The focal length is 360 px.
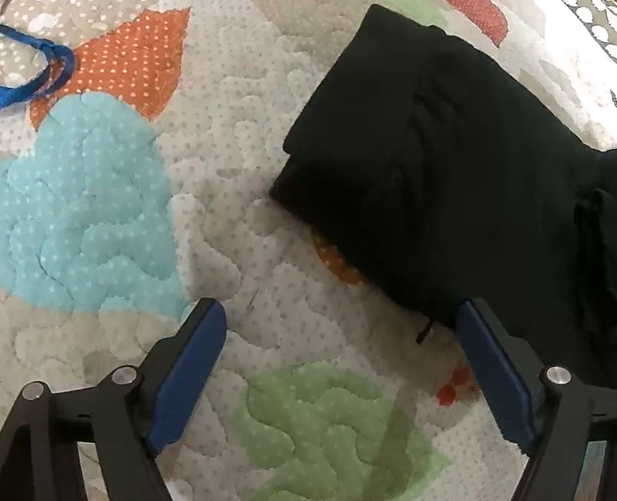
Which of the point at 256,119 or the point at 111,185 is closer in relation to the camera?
the point at 111,185

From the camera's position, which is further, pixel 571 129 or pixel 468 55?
pixel 571 129

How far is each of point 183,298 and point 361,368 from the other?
69mm

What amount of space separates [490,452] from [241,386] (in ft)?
0.402

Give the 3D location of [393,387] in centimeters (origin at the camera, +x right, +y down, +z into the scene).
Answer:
(3.2, 5.5, 13.2)

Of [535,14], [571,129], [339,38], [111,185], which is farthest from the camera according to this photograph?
[535,14]

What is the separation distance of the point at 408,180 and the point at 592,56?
1.886 feet

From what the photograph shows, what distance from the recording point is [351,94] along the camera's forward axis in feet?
0.402

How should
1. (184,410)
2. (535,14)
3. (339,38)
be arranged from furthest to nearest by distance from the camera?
(535,14) → (339,38) → (184,410)

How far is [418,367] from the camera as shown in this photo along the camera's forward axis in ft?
0.450

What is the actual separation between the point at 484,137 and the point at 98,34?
198 mm

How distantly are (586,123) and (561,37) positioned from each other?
0.584ft

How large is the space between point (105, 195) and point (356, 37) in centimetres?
12.2

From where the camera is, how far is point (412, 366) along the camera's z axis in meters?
0.137

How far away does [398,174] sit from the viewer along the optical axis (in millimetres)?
121

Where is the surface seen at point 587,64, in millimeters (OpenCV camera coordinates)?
(397, -255, 338)

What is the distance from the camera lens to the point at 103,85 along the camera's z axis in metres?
0.122

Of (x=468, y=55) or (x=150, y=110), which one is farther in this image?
(x=468, y=55)

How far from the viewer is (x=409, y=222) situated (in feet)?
0.416

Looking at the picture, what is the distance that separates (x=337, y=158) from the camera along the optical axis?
11.7cm

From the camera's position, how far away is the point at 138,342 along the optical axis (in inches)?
4.21

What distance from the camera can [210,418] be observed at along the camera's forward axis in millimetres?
108

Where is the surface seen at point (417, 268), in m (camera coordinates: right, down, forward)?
(0.041, 0.007, 0.129)
